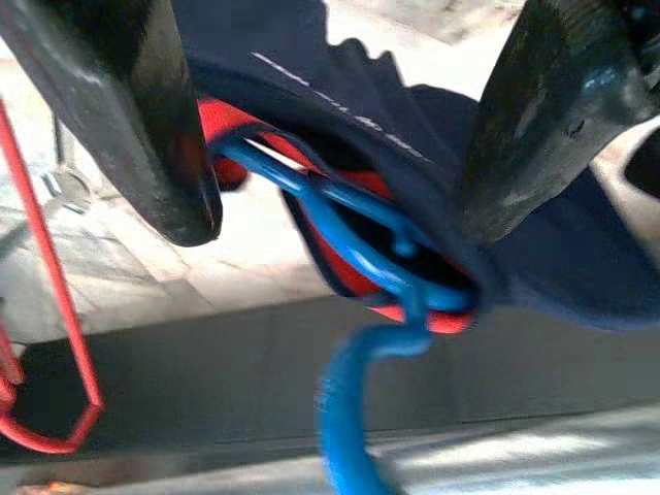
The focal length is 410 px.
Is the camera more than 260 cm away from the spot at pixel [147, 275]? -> No
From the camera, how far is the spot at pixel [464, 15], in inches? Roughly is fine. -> The spot at pixel [464, 15] sits about 29 in away.
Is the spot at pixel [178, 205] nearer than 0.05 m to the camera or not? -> No
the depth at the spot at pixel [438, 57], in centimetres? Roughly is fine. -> Approximately 80 cm.
